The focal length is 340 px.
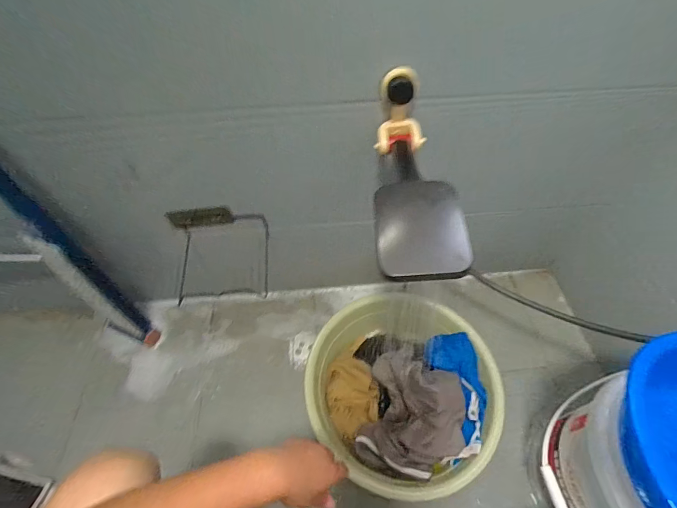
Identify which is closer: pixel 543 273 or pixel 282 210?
pixel 282 210

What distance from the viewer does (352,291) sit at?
97.6cm

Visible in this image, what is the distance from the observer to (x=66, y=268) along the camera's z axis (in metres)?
0.68

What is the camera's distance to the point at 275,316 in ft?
3.10

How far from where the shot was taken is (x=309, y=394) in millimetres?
689

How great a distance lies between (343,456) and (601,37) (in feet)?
3.08

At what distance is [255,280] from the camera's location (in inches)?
29.57

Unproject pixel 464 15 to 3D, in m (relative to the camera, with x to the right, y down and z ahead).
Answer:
(0.268, -0.509, 0.733)

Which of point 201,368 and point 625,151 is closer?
point 625,151

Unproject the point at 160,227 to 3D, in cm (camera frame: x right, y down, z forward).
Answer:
(-44.8, -6.6, 86.2)

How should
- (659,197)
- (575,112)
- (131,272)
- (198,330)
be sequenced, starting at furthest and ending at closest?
(198,330) → (131,272) → (575,112) → (659,197)

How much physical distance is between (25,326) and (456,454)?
0.96m

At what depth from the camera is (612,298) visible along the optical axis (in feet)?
2.58

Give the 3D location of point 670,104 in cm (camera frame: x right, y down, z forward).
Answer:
(58.8, -26.5, 61.0)

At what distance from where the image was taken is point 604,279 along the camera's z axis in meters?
0.79

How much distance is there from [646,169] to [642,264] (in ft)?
0.63

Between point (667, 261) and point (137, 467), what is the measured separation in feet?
3.06

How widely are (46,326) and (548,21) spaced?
1.30 metres

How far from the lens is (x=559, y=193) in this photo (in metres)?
0.81

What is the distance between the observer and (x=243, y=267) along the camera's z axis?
0.75 metres

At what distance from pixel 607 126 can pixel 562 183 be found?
0.14 meters

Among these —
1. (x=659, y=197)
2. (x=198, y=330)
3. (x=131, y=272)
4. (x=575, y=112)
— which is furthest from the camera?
(x=198, y=330)

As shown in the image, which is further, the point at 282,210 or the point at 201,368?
the point at 201,368
